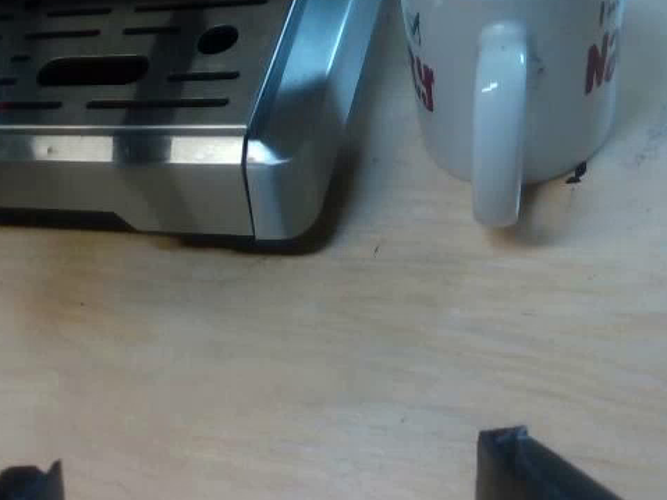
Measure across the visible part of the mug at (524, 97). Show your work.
Real size ≈ 7.7 cm
Endpoints: (417, 97), (616, 97)
Size in the image = 616 − 417 = 199 px
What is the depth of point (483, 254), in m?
0.34
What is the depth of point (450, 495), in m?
0.29
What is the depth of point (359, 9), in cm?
37.7
